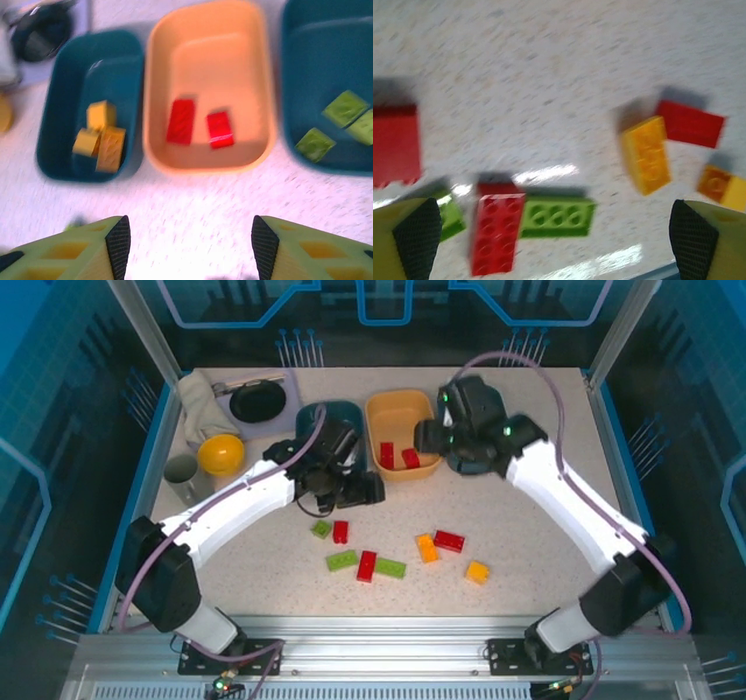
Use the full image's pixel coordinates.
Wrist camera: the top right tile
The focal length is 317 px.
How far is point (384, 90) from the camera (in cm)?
19.6
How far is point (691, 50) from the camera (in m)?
0.29
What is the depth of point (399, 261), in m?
0.07
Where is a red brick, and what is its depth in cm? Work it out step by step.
Pixel: (495, 227)
Edges: (488, 274), (503, 193)
Size in pixels = √((503 − 488)² + (274 − 193)²) = 82 px
Real size ≈ 6.1 cm
Distance = focal length × real size ÷ size in pixels = 317 × 6.1 ÷ 82 = 23.6 cm
